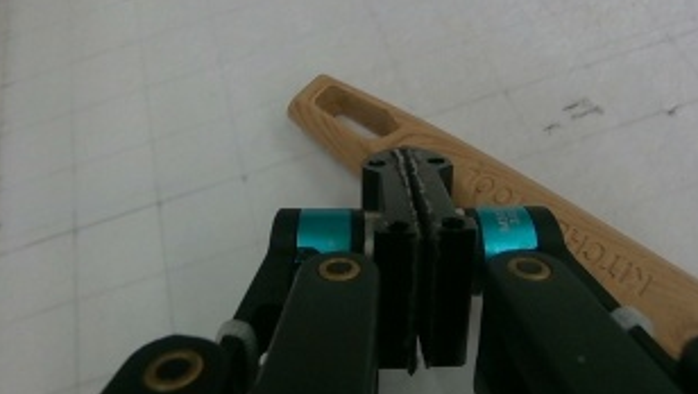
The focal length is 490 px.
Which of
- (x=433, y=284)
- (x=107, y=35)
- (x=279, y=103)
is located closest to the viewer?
(x=433, y=284)

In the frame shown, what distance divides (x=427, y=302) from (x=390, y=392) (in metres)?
0.037

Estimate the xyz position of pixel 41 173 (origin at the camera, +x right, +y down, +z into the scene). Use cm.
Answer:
(-8.7, -0.7, 14.0)

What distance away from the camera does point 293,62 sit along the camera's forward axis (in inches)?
5.57

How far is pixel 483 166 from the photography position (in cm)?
9.8

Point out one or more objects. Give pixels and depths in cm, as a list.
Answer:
- wooden handle [347, 121]: 13.1 cm

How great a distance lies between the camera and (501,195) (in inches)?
3.72

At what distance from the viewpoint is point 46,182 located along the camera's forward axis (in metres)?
0.138

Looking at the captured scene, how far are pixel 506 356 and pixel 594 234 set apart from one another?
36mm

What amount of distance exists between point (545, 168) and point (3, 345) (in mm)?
137

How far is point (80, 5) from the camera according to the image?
0.165m

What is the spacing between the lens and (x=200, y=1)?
0.158m

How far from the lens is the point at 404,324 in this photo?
7.6 cm

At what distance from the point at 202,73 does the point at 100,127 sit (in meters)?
0.033

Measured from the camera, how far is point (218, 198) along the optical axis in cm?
12.8

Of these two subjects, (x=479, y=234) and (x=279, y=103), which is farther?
(x=279, y=103)

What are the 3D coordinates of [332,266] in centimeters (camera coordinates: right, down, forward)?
(-0.2, 0.9, 6.9)

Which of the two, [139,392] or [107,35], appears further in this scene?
[107,35]
